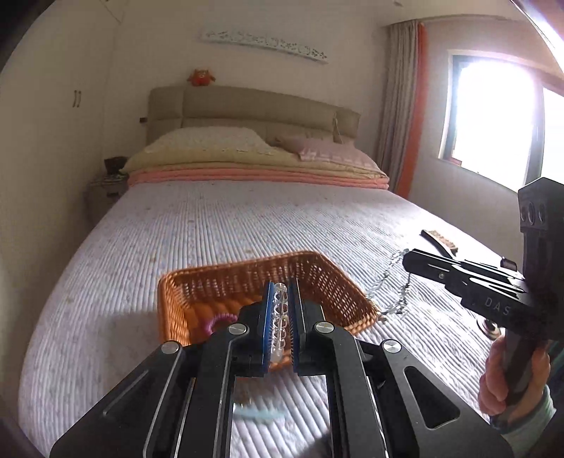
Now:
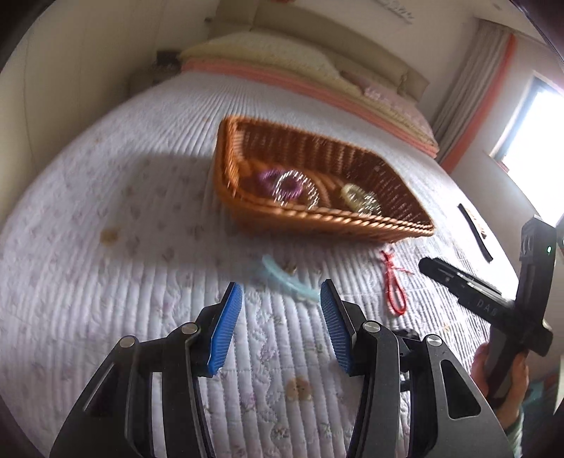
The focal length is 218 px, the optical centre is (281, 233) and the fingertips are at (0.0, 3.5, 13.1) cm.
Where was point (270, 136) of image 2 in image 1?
[204, 280]
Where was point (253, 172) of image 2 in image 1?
[199, 322]
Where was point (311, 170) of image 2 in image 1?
[252, 294]
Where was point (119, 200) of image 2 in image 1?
[106, 367]
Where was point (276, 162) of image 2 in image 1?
[217, 301]
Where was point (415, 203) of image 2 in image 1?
[354, 291]
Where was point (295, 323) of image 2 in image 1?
[258, 439]
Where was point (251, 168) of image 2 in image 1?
[197, 316]
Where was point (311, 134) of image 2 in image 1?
[240, 263]
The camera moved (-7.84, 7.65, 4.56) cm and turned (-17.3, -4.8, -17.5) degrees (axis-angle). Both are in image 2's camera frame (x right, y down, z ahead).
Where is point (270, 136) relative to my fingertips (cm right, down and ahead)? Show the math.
Same point in image 1: (204, 280)
Lens distortion: too large to triangulate
Estimated depth ≈ 28.5 cm
Right of the camera ≈ -1.7 cm
Down from the camera ≈ -13.6 cm
Offset = (right, down, depth) - fingertips = (-1.7, -13.6, 28.5) - (0.0, 3.5, 13.1) = (-1.7, -17.1, 15.4) cm
Between the fingers? no
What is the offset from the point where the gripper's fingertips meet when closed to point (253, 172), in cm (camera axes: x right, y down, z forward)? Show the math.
Same point in image 1: (199, 322)
Lens distortion: too large to triangulate
Estimated depth ≈ 27.0 cm
Right of the camera ≈ -3.6 cm
Down from the camera ≈ -7.8 cm
Offset = (right, down, depth) - fingertips = (-3.6, -7.8, 27.0) - (0.0, 3.5, 13.1) = (-3.6, -11.3, 13.9) cm
Between the fingers? no
